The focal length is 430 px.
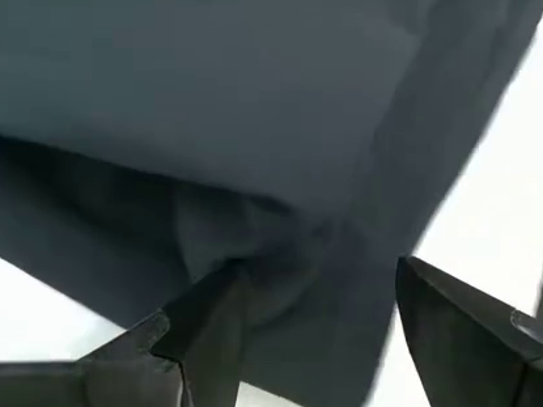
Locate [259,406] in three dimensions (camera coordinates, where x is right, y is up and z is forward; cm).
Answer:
(-0.4, -7.1, 14.7)

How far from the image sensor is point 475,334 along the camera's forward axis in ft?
0.224

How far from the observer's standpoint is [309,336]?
15.0 centimetres

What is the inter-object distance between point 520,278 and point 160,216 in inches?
6.29

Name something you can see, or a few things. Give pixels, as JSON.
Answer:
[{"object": "black shorts", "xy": [189, 121]}]

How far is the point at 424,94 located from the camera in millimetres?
175

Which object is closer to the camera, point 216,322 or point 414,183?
point 216,322

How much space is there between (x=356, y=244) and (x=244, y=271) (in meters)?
0.072

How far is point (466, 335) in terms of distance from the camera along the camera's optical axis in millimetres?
71

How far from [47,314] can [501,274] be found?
18.0 cm

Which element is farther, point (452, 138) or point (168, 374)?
point (452, 138)

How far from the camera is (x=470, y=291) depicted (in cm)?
8.2

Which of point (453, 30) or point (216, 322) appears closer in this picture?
point (216, 322)

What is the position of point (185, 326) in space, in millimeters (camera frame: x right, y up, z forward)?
(-14, -20, 70)

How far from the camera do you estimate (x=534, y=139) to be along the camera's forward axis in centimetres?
20.2

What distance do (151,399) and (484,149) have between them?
0.614 feet

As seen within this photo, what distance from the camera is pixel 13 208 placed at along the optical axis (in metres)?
0.126

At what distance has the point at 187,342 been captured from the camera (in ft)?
0.210
